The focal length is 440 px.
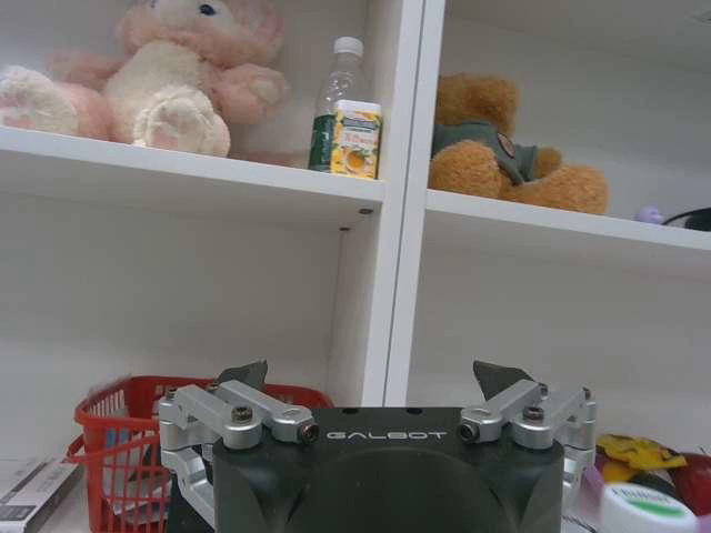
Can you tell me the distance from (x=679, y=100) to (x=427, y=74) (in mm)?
567

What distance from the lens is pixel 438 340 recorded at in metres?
0.611

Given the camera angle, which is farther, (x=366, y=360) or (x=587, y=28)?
(x=587, y=28)

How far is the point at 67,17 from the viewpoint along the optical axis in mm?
541

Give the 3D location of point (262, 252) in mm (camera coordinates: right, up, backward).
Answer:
(-117, 23, -576)

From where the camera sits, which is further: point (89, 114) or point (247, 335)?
point (247, 335)

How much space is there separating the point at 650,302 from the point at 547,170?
304mm

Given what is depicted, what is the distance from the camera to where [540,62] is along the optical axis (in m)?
0.651

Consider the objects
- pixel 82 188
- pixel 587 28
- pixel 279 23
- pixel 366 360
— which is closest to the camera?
pixel 366 360

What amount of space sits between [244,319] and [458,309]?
0.967ft

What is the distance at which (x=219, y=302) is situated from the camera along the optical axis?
22.26 inches

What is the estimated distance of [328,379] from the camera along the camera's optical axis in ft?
1.839

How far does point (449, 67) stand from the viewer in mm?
625

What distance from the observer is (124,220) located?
1.794 feet

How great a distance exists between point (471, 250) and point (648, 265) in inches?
8.98

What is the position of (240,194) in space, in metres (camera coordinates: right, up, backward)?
(-0.101, 0.069, -0.396)

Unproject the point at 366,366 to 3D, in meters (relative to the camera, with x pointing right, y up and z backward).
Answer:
(0.012, -0.080, -0.359)

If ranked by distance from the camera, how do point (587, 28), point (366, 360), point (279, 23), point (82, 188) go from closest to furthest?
point (366, 360) → point (82, 188) → point (279, 23) → point (587, 28)

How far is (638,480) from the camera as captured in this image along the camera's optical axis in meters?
0.524

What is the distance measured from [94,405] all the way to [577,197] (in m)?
0.526

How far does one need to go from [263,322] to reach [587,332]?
47.6 cm

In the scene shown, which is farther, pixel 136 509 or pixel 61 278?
pixel 61 278

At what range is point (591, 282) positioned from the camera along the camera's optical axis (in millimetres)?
652
